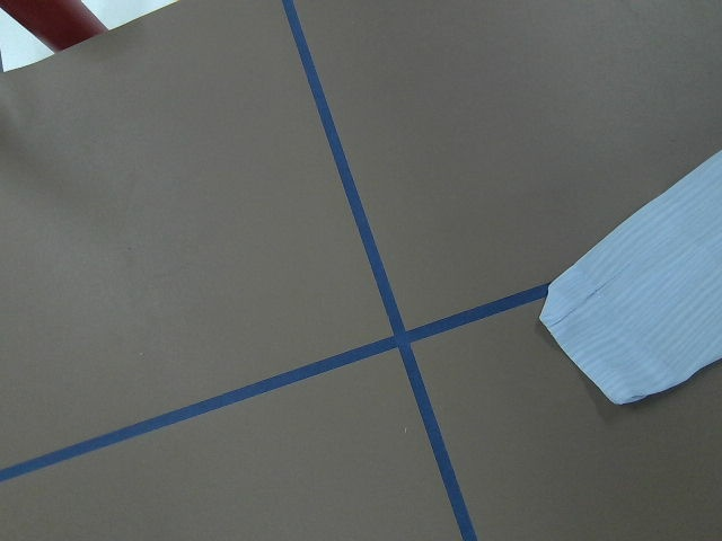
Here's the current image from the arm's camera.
depth at point <295, 239>: 45 cm
depth at point <211, 296>: 46 cm
depth at point <710, 133>: 41 cm
depth at point <689, 52>: 43 cm
depth at point <639, 96>: 43 cm
